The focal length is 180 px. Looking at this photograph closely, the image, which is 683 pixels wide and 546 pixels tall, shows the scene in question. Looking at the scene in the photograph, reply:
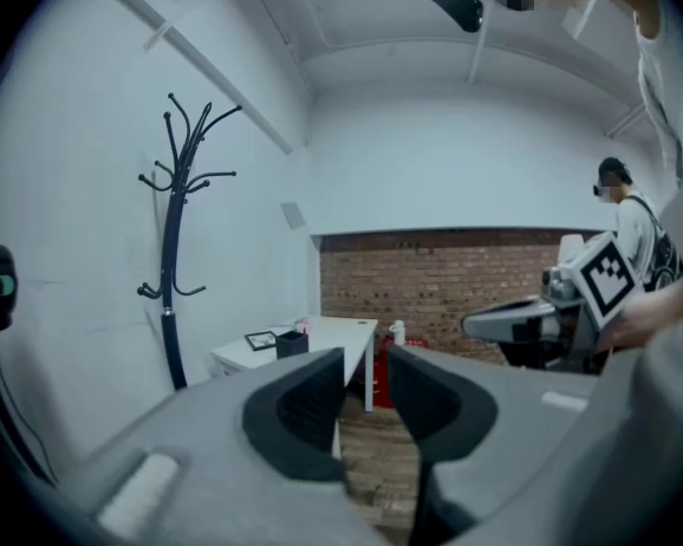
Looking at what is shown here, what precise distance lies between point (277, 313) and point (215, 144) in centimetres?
110.3

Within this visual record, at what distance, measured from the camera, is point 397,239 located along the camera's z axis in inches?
53.13

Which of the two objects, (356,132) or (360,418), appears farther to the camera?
(356,132)

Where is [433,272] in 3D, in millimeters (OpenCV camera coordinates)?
(702, 2, 1267)

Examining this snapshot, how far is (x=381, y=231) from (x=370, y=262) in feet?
0.904

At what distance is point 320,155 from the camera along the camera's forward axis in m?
1.364

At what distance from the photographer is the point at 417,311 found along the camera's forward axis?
1.303 metres

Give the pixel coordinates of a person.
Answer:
(630, 238)

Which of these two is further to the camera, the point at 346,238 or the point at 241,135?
the point at 346,238

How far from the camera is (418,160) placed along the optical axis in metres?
1.126

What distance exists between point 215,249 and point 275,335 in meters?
0.527

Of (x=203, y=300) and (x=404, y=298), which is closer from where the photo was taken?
(x=203, y=300)

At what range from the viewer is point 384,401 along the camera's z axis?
1.200 metres

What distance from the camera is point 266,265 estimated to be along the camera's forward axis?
115.0cm

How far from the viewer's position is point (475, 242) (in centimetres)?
115.5

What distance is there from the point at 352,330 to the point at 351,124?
1.664 metres

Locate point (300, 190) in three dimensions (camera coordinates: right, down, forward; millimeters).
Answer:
(-319, -622, 1269)

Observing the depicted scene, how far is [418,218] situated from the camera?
1152 millimetres
